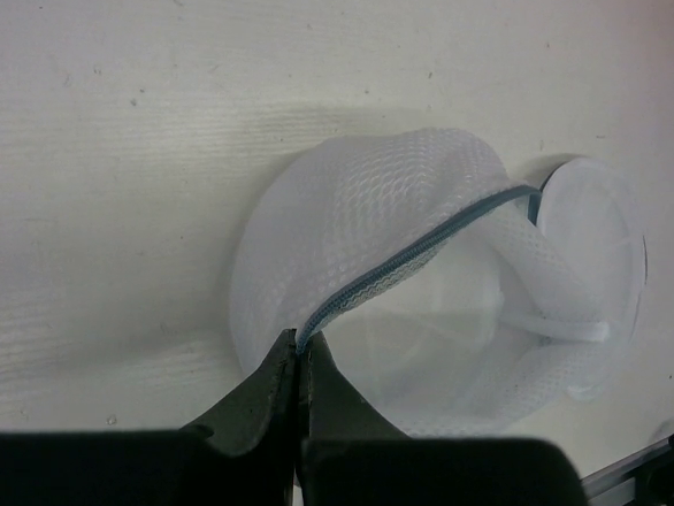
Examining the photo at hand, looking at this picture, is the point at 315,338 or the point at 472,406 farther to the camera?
the point at 472,406

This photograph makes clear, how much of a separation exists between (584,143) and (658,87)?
0.323 ft

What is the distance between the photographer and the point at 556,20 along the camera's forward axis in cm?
30.0

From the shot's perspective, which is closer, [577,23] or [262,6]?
[262,6]

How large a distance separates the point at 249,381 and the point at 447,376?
0.201 meters

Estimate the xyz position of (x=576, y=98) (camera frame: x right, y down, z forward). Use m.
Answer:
(0.169, -0.109, 0.316)

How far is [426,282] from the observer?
264mm

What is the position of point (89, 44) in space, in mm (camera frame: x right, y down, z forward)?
(-103, -87, 185)

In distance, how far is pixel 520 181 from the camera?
290mm

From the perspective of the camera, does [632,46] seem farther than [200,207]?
Yes

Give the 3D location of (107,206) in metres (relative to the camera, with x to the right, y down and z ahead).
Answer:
(-0.100, -0.020, 0.193)

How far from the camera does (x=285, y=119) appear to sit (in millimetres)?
225

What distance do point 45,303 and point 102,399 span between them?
1.98 inches

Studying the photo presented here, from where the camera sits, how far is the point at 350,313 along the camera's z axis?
245 millimetres

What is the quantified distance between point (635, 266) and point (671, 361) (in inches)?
4.77

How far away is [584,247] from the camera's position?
32.8 centimetres

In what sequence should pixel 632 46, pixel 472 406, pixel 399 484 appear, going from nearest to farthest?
pixel 399 484 → pixel 472 406 → pixel 632 46

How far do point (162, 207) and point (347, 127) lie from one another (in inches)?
4.08

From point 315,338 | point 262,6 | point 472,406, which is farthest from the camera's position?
point 472,406

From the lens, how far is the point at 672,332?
1.320 feet

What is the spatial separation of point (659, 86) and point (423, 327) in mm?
286

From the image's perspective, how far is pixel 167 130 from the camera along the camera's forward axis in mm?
201

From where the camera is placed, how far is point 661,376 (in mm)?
402
